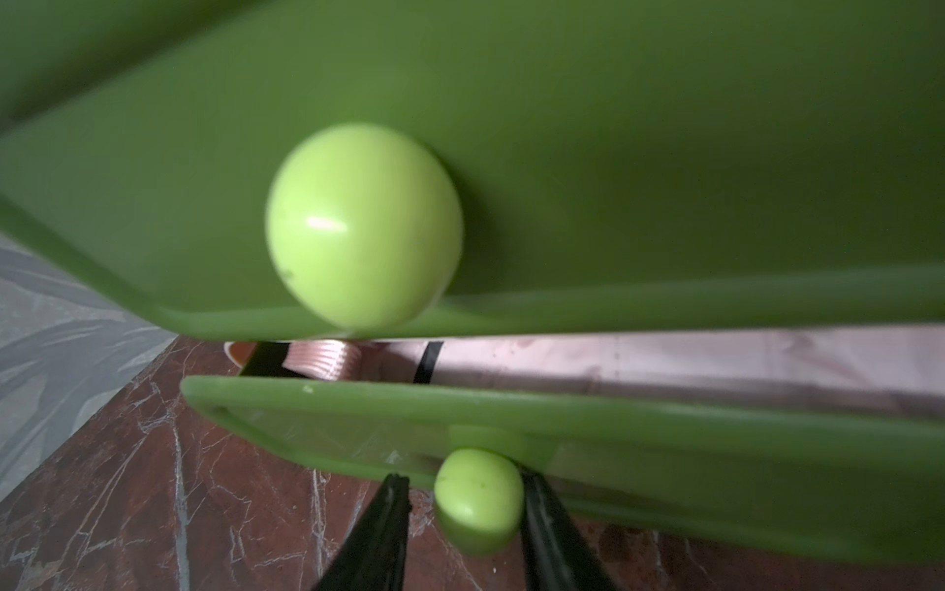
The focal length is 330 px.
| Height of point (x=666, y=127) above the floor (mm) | 187 |
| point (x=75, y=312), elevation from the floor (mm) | 65 |
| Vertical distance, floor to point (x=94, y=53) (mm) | 211 |
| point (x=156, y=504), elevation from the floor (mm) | 0 |
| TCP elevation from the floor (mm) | 108 |
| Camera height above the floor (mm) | 208 |
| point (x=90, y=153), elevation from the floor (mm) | 203 |
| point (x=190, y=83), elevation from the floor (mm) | 205 |
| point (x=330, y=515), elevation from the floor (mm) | 0 |
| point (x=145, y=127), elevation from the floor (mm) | 203 |
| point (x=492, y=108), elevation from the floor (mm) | 193 |
